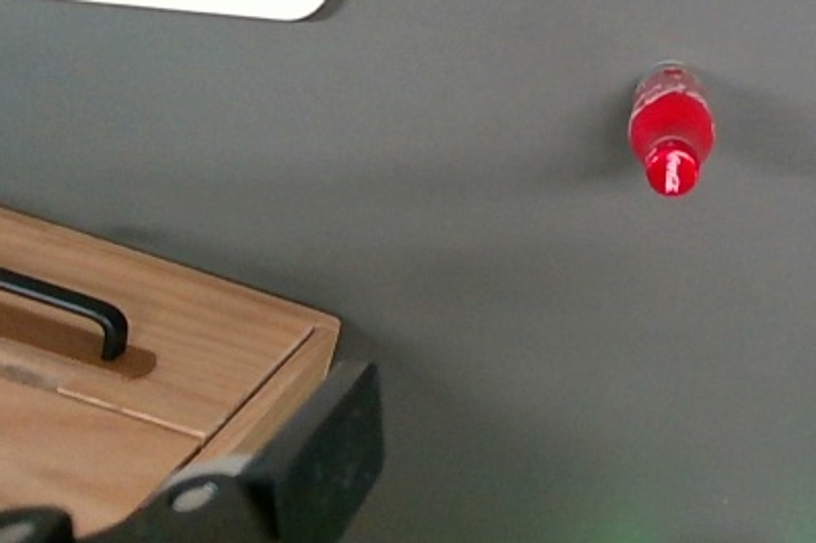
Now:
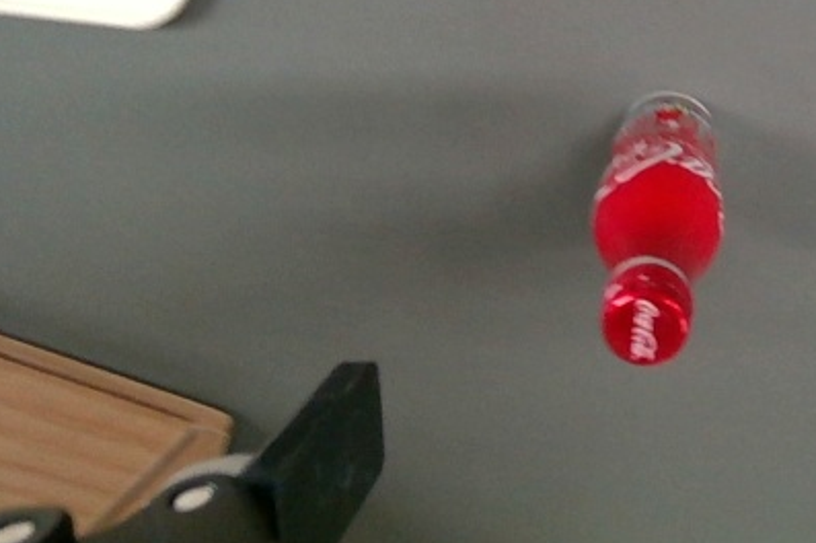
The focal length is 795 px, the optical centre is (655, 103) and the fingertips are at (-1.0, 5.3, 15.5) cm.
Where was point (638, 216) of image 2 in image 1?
[662, 116]
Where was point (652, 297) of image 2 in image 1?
[677, 153]
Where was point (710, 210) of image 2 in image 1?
[707, 120]
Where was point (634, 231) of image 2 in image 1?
[660, 124]
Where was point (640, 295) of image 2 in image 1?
[669, 152]
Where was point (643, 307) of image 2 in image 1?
[671, 158]
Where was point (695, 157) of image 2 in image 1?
[694, 92]
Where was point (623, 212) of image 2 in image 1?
[652, 115]
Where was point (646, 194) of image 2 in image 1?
[666, 106]
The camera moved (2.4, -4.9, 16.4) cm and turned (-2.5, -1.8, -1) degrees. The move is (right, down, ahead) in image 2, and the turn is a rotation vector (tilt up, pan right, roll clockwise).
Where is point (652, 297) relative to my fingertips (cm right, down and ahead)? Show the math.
In image 1: (677, 153)
Lens distortion: small
Corrected for the turn = (677, 153) rotated by (2.5, 1.8, 1) degrees = (701, 119)
Disparity in y = 119 - 297 = -178 px
Pixels from centre = 119 - 103 = 16 px
Depth = (focal length × move down - pixels from centre × move ahead) / disparity = (795 × (-4.9) - 16 × 16.4) / (-178) = (-3895.5 - 262.4) / (-178) = -4157.9 / (-178) = 23.4 cm
Right of the camera = (x - centre x) × depth / focal length = (652 - 655) × 23.4 / 795 = -0.1 cm
Down from the camera = (y - centre y) × depth / focal length = (297 - 103) × 23.4 / 795 = 5.7 cm
From the fingertips = (right, down, depth) - fingertips = (-0.1, 5.7, 23.4) - (-1.0, 5.3, 15.5) = (0.9, 0.4, 7.9) cm
Would closing now pinch that exact spot? no
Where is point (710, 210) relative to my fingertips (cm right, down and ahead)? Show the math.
In image 1: (707, 120)
Lens distortion: small
Corrected for the turn = (707, 120) rotated by (2.5, 1.8, 1) degrees = (732, 86)
Disparity in y = 86 - 210 = -124 px
Pixels from centre = 86 - 103 = -17 px
Depth = (focal length × move down - pixels from centre × move ahead) / disparity = (795 × (-4.9) - (-17) × 16.4) / (-124) = (-3895.5 - (-278.8)) / (-124) = -3616.7 / (-124) = 29.2 cm
Right of the camera = (x - centre x) × depth / focal length = (710 - 655) × 29.2 / 795 = 2.0 cm
Down from the camera = (y - centre y) × depth / focal length = (210 - 103) × 29.2 / 795 = 3.9 cm
From the fingertips = (right, down, depth) - fingertips = (2.0, 3.9, 29.2) - (-1.0, 5.3, 15.5) = (3.0, -1.4, 13.7) cm
Would closing now pinch that exact spot? no
